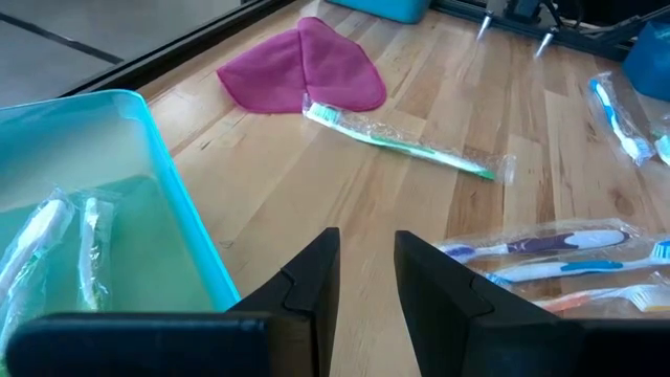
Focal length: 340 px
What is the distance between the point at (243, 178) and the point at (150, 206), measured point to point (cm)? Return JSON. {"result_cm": 7}
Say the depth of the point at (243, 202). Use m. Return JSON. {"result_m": 0.26}
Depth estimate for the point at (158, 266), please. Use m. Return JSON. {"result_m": 0.21}
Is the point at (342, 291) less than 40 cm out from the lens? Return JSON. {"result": true}
